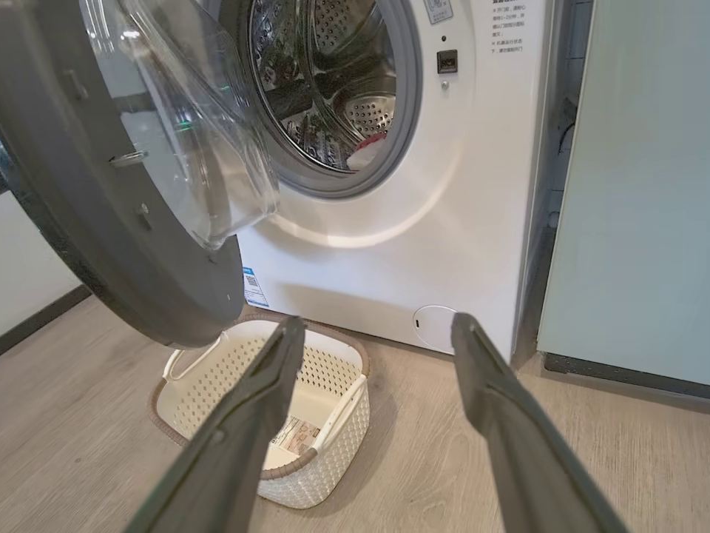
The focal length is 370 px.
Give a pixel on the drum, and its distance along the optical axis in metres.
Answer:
(345, 96), 0.787 metres

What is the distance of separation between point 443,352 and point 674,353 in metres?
0.331

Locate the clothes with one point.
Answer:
(376, 144)

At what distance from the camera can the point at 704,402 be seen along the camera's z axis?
0.504m

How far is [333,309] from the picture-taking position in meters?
0.726

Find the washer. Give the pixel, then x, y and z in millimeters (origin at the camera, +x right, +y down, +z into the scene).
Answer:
[478,184], at (150, -99, 427)

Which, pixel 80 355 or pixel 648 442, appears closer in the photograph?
pixel 648 442

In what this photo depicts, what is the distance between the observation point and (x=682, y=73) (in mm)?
288

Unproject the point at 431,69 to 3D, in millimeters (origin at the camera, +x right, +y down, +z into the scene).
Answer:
(86, -220, 395)

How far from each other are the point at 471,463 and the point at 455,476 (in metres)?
0.031

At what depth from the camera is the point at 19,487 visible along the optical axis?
61.1cm

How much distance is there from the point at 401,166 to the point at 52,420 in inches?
33.18

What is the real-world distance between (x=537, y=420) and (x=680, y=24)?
15.32 inches

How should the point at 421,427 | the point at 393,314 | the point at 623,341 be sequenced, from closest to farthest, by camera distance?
the point at 623,341, the point at 421,427, the point at 393,314

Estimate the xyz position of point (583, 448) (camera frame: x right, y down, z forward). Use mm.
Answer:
(325, 259, 486)

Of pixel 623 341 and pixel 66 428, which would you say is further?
pixel 66 428

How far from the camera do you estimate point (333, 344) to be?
0.559 m

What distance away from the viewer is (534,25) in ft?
1.031

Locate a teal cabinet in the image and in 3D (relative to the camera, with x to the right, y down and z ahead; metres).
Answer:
(701,184), at (0.342, -0.081, 0.326)

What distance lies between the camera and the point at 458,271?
51.7 centimetres

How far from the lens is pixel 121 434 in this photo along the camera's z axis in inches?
25.96
